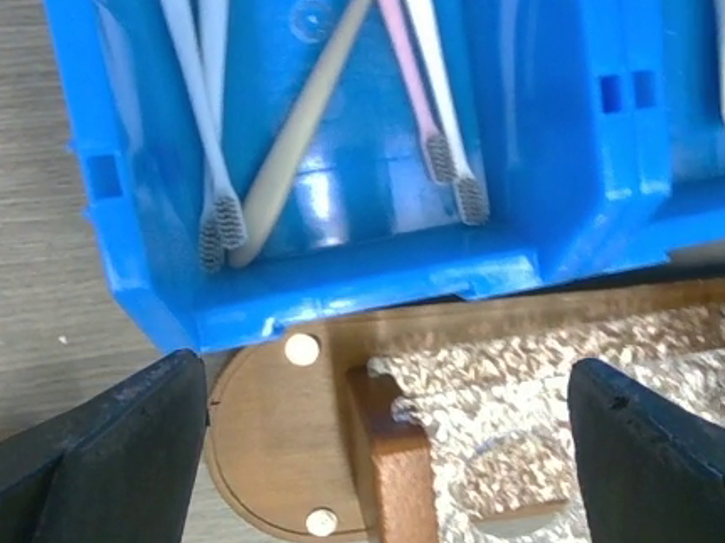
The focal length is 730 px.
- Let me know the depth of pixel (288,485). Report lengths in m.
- About 0.301 meters.
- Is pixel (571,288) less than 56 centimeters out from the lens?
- Yes.
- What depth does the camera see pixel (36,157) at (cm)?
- About 29.3 centimeters.
